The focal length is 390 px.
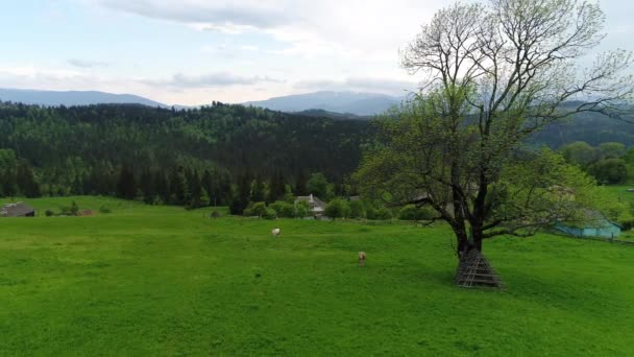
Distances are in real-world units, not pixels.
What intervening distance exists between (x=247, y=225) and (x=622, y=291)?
37210mm

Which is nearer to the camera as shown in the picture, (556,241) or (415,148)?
(415,148)

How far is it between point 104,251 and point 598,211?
3611cm

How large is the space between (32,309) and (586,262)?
1611 inches

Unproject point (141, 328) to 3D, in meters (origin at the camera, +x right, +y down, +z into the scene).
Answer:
(-7.65, 6.52, 16.78)

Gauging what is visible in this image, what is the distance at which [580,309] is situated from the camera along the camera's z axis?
68.9ft

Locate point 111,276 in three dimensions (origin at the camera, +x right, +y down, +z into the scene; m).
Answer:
(-13.19, 6.24, 24.67)

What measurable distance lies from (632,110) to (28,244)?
152 feet

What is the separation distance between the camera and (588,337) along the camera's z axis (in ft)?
56.5

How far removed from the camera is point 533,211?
22672 millimetres

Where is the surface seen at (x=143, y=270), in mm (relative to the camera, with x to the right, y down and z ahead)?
(-11730, 6235, 26031)

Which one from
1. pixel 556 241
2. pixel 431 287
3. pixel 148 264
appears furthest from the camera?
pixel 556 241

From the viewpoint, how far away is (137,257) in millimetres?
30656

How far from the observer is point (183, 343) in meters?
15.6

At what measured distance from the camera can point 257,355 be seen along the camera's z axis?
14.8m

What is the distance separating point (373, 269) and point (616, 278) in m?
17.7

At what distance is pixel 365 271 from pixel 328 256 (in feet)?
20.8

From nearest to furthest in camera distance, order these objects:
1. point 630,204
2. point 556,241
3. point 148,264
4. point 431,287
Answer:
point 431,287 < point 148,264 < point 556,241 < point 630,204

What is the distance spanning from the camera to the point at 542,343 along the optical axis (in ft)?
53.3

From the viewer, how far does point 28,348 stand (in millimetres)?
15016

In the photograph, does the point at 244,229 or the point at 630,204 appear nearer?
the point at 244,229

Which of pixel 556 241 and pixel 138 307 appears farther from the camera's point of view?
pixel 556 241

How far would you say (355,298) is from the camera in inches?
832
